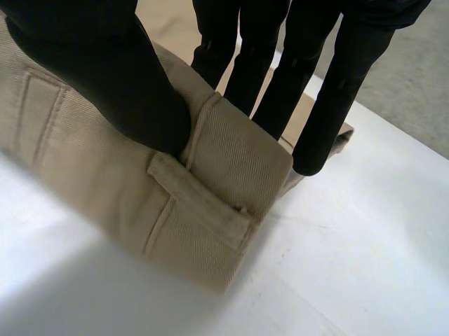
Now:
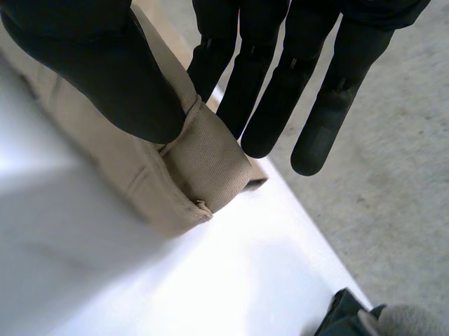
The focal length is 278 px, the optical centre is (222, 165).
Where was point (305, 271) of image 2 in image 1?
[443, 192]
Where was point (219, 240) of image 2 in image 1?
[354, 180]
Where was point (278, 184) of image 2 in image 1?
[377, 121]
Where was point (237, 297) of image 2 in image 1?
[393, 221]
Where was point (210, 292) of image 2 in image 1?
[369, 220]
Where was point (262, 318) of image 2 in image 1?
[423, 234]
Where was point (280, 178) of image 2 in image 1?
[376, 115]
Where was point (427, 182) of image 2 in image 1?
out of view
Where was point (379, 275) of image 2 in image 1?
out of view
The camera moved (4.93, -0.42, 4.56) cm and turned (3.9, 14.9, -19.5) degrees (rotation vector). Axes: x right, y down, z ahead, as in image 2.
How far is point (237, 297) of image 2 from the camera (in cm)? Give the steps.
Match in image 1: (393, 221)
Lens distortion: small
With the camera's turn undone = (393, 221) rotated by (-3.9, -14.9, 19.5) degrees = (281, 272)
Disparity in x = 281 − 237 = 44 px
Pixels from centre = 281 − 222 = 59 px
Depth = (focal length × move right − pixels from centre × move ahead) ÷ disparity = (278 × 4.93 − 59 × 4.56) ÷ 44 = (1370.54 − 269.04) ÷ 44 = 1101.5 ÷ 44 = 25.0 cm
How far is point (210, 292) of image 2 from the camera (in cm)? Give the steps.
Match in image 1: (369, 220)
Lens distortion: small
With the camera's turn undone = (369, 220) rotated by (-3.9, -14.9, 19.5) degrees = (262, 266)
Disparity in x = 262 − 210 = 52 px
Pixels from centre = 262 − 222 = 40 px
Depth = (focal length × move right − pixels from centre × move ahead) ÷ disparity = (278 × 4.93 − 40 × 4.56) ÷ 52 = (1370.54 − 182.4) ÷ 52 = 1188.14 ÷ 52 = 22.8 cm
